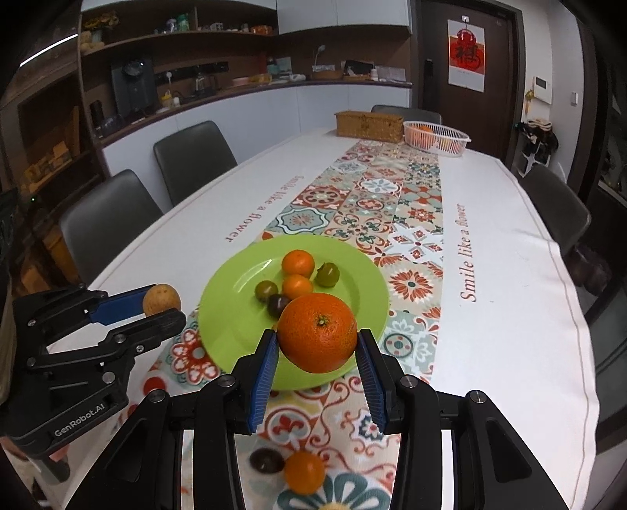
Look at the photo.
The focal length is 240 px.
Question: After an up-down flip of the picture, where would the tan round fruit seen at (162, 296) sit relative to the large orange seen at (316, 328): left or right?
Answer: left

Question: If a finger tracing straight across the picture must touch the tan round fruit seen at (162, 296) before the large orange seen at (316, 328), does it start from the left or right?
Answer: left

